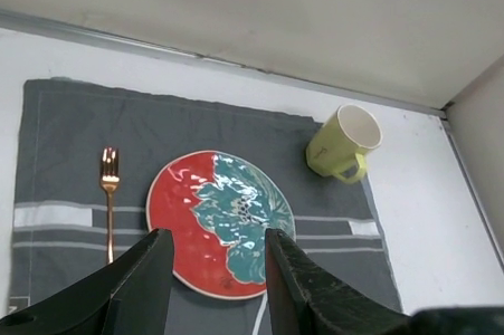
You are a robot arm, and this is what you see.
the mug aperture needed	85 millimetres
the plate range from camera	610 millimetres
